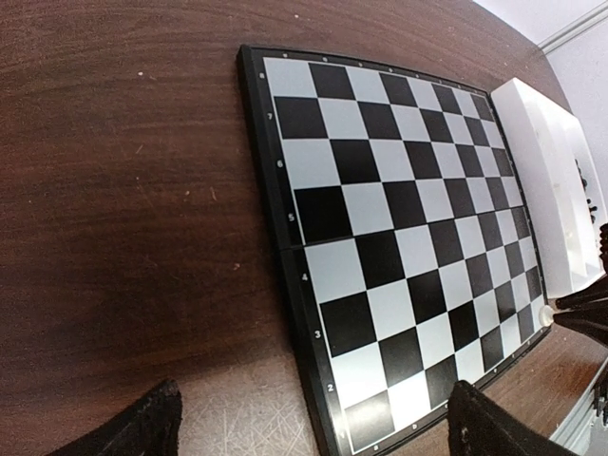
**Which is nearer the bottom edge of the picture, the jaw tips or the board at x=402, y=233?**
The jaw tips.

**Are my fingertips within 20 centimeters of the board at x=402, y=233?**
Yes.

